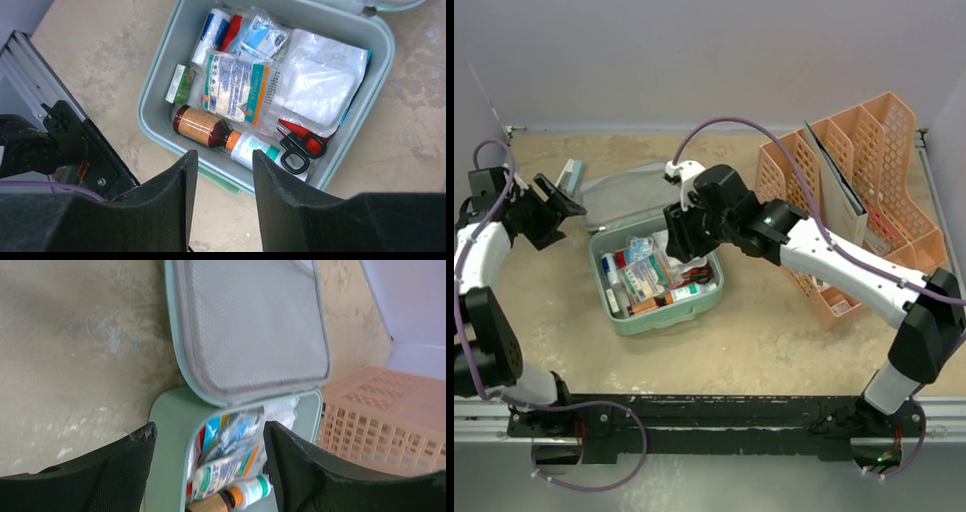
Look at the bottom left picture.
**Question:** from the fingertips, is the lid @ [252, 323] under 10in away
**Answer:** yes

